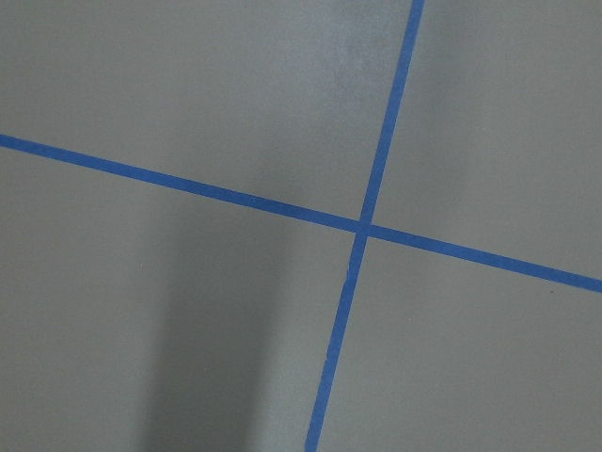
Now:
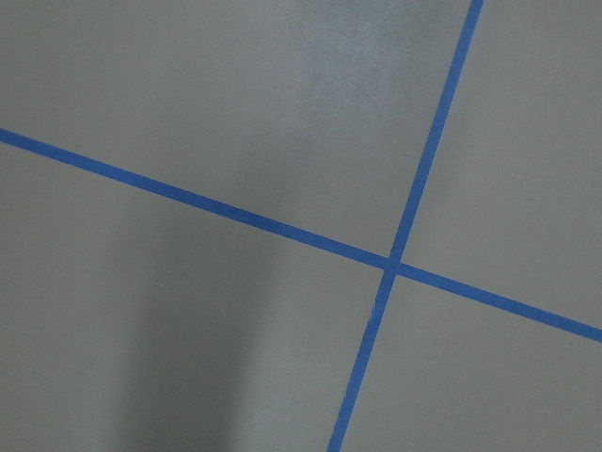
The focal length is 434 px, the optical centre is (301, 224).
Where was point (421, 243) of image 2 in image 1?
[391, 203]
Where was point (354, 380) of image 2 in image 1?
[334, 343]
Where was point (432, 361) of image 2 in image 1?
[410, 318]
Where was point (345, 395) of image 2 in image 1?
[326, 358]
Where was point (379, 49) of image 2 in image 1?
[334, 18]
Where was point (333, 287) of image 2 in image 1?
[306, 253]
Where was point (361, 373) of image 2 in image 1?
[341, 335]
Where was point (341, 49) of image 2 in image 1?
[297, 21]
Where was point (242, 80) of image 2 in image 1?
[202, 61]
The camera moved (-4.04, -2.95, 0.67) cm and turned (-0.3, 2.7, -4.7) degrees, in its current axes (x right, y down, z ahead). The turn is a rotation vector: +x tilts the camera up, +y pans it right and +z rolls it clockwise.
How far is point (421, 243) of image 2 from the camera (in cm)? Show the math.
Same point in image 1: (391, 203)
Lens distortion: small
Corrected for the turn = (391, 203) rotated by (0.3, -2.7, 4.7) degrees = (371, 207)
Parallax in x = 371 − 421 = -50 px
Pixels from centre = 371 − 301 = 70 px
Depth = (focal length × move right − pixels from centre × move ahead) / parallax = (434 × (-4.04) − 70 × 0.67) / (-50) = (-1753.36 − 46.9) / (-50) = -1800.26 / (-50) = 36.0 cm
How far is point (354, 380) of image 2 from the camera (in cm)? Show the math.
Same point in image 1: (334, 343)
Lens distortion: small
Corrected for the turn = (334, 343) rotated by (0.3, -2.7, 4.7) degrees = (304, 342)
Parallax in x = 304 − 354 = -50 px
Pixels from centre = 304 − 301 = 3 px
Depth = (focal length × move right − pixels from centre × move ahead) / parallax = (434 × (-4.04) − 3 × 0.67) / (-50) = (-1753.36 − 2.01) / (-50) = -1755.37 / (-50) = 35.1 cm
